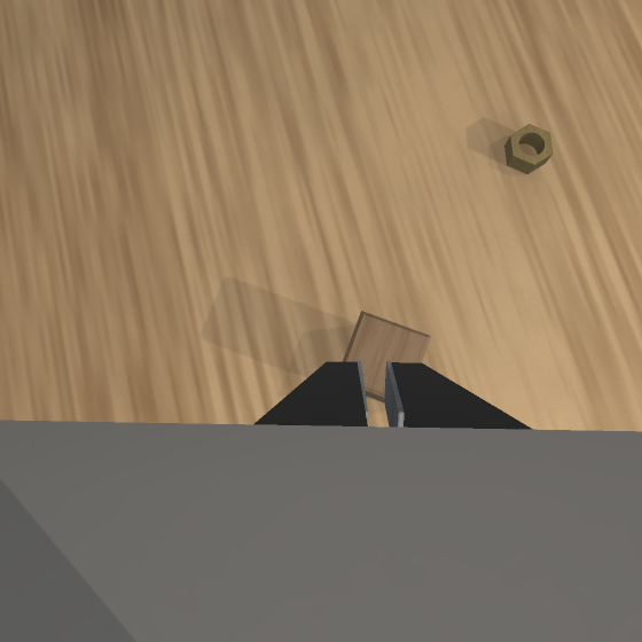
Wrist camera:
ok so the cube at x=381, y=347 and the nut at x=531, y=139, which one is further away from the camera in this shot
The nut
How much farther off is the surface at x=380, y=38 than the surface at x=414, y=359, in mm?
56 mm
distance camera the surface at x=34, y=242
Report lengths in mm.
219 mm
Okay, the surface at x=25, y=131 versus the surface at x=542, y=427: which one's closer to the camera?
The surface at x=542, y=427
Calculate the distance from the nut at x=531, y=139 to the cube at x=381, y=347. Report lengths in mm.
114 mm
